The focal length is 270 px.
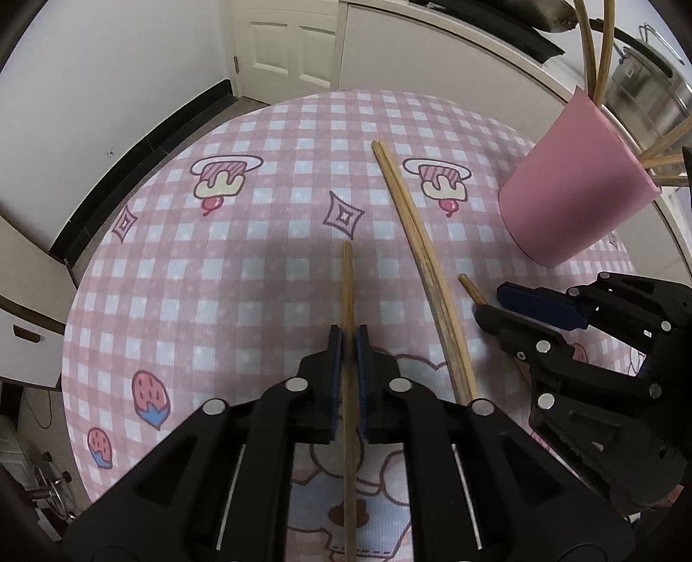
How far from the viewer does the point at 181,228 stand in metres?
0.14

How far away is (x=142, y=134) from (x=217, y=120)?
42.8cm

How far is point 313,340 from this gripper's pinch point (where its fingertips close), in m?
0.02

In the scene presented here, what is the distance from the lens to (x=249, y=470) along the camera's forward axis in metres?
0.04

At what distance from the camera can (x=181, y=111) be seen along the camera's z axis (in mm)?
1047

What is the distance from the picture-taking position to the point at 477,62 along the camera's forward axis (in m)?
0.26

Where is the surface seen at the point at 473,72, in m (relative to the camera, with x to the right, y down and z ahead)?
(0.181, -0.280, 0.279)

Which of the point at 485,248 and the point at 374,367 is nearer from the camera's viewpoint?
the point at 374,367

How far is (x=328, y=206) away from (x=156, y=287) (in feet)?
0.37

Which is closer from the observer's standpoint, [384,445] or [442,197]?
[384,445]

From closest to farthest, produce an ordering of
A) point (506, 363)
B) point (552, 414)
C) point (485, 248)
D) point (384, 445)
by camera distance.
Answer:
point (552, 414) → point (384, 445) → point (506, 363) → point (485, 248)

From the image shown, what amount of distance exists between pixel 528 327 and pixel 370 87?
456 millimetres

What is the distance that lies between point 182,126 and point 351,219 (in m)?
1.53

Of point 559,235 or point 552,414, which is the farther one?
point 559,235

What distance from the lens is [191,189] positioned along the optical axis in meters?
0.15

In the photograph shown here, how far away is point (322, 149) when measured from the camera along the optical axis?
0.572 ft

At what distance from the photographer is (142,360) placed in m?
0.11

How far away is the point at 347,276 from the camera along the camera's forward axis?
5.43 inches

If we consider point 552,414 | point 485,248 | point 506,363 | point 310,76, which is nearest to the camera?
point 552,414

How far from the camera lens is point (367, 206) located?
6.24 inches

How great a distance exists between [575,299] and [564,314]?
0.035 ft

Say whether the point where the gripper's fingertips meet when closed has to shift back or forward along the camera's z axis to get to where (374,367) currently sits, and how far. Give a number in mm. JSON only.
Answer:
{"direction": "back", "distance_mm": 41}

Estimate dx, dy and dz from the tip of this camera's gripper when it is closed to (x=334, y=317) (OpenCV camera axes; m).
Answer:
(-0.006, -0.010, 0.000)

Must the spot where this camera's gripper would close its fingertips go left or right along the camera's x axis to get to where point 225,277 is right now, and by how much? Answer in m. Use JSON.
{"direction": "left", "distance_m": 0.065}

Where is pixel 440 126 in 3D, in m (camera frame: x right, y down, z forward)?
(0.081, -0.123, 0.202)

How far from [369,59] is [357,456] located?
0.50 meters

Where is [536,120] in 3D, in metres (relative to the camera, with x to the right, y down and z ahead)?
(0.276, -0.214, 0.276)
